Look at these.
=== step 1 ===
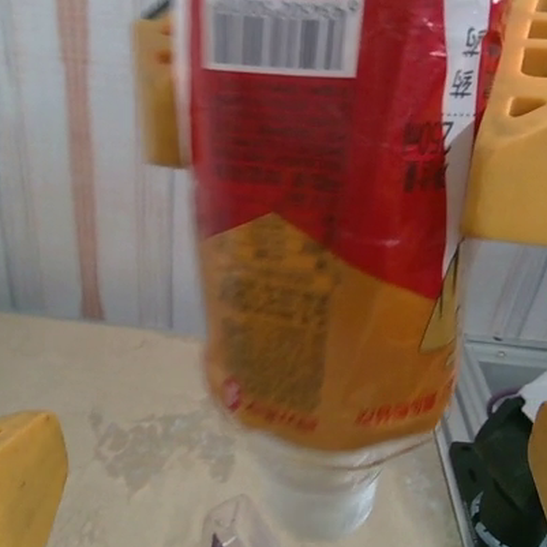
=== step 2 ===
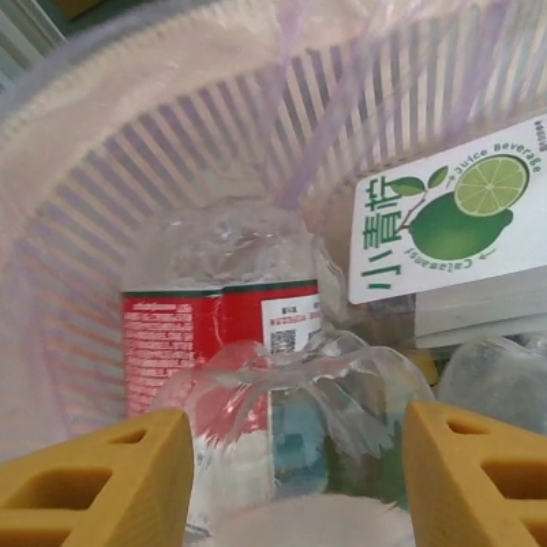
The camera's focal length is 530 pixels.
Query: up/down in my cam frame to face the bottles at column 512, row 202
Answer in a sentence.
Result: In the wrist camera frame, the gripper points at the bottles at column 512, row 202 by going up.
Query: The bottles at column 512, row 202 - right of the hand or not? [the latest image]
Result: yes
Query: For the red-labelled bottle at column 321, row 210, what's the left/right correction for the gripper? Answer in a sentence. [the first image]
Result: The horizontal offset in the image from the tool tip to the red-labelled bottle at column 321, row 210 is 0.4 centimetres to the right.
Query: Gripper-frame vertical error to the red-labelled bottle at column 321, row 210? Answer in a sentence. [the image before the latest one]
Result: In the gripper's frame, the red-labelled bottle at column 321, row 210's up/down displacement from the approach line is 3.9 centimetres up.
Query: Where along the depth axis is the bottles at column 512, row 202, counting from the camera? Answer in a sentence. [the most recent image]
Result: The camera sees the bottles at column 512, row 202 at a depth of 15.5 centimetres.
